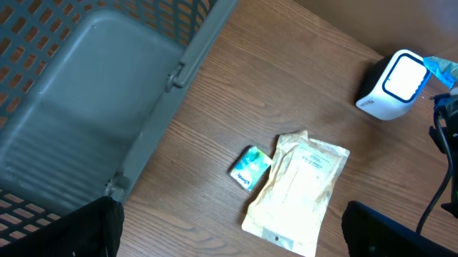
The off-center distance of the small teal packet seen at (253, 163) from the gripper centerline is 4.5 cm to the right.
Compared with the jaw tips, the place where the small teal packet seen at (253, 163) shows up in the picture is higher.
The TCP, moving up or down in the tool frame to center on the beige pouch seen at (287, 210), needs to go 25.7 cm down.
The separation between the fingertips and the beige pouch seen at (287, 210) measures 37.7 cm.
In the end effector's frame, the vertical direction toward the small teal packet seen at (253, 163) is down.
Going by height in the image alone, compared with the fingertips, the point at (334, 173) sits higher.
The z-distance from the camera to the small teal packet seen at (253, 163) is 44.0 cm.
